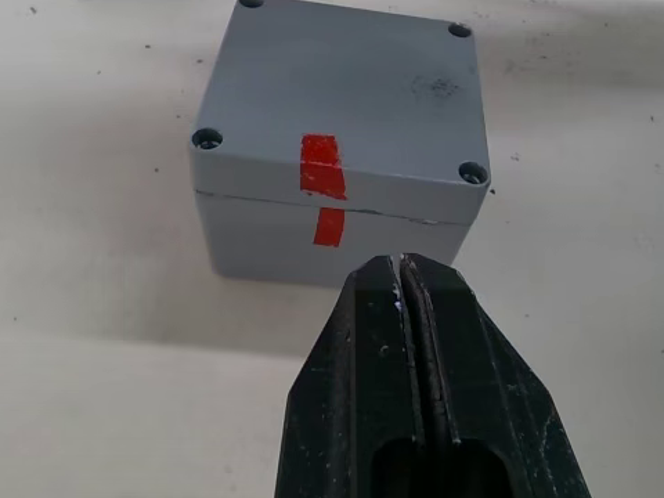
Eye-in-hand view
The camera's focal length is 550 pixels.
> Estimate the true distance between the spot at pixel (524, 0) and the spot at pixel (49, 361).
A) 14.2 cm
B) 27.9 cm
B
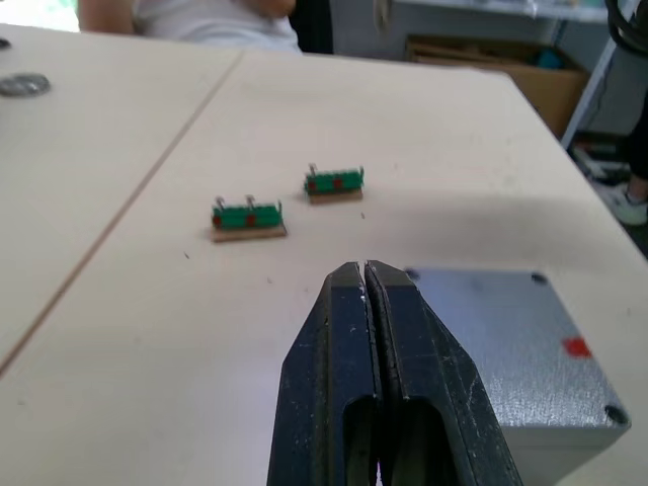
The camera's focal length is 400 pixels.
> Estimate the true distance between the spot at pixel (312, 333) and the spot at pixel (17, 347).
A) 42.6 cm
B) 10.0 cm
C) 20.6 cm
C
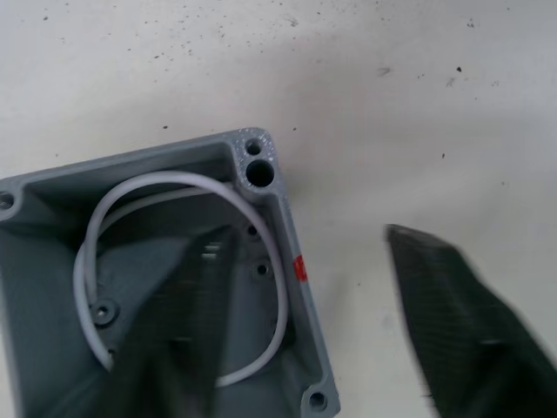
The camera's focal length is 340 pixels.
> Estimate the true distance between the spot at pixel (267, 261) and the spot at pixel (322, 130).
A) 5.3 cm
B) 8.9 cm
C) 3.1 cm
A
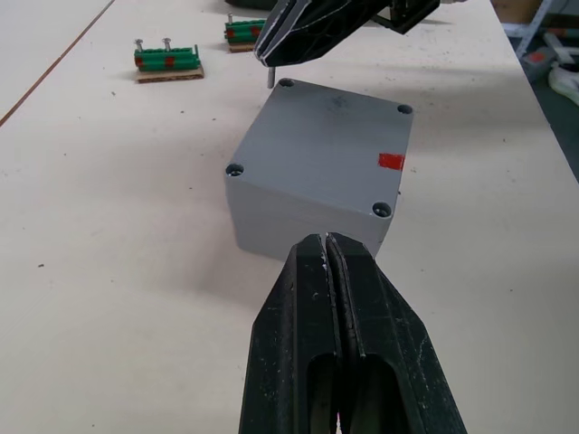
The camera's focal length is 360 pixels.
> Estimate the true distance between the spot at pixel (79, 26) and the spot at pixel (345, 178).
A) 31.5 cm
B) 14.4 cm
A
